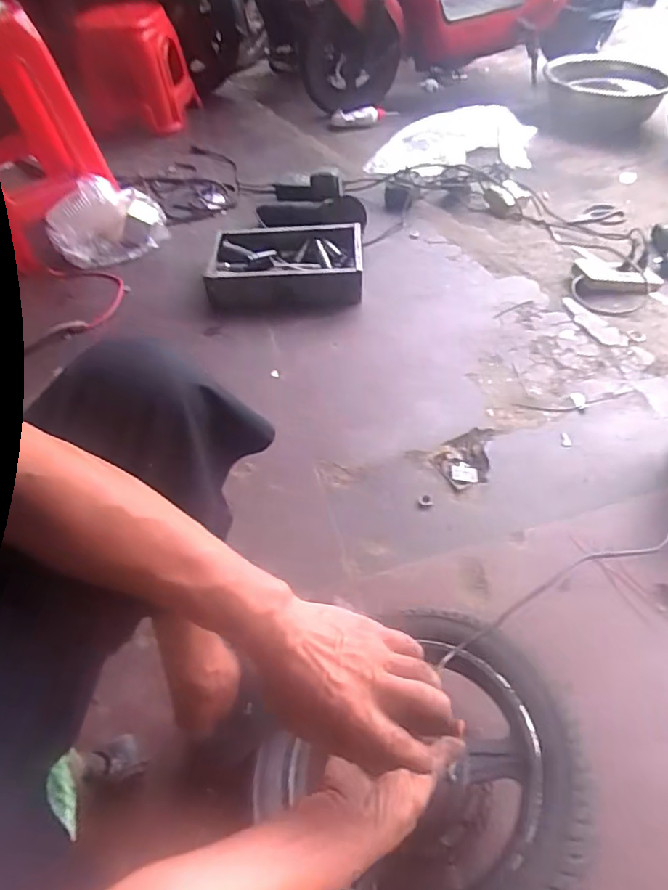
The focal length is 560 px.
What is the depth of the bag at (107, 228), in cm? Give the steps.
Endpoints: (44, 221), (166, 221)
Actual size ≈ 31.0 cm
Size in pixels = 166 - 44 = 122 px
Depth = focal length × actual size / size in pixels = 560 × 31.0 / 122 = 142.3 cm
